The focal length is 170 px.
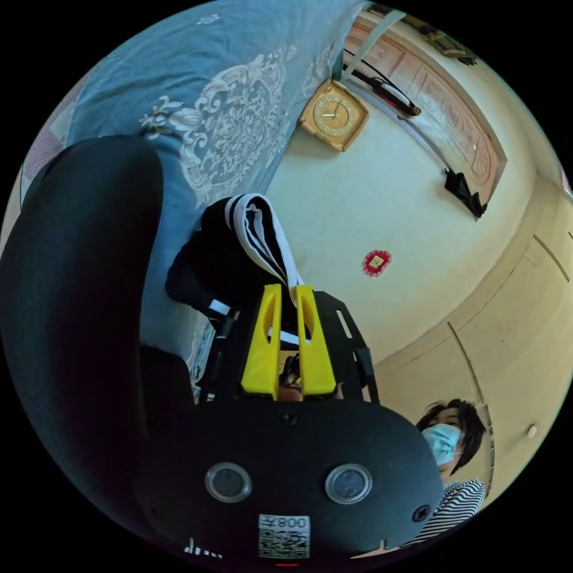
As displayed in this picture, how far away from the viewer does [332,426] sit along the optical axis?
0.147 feet

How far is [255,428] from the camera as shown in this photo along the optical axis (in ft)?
0.145
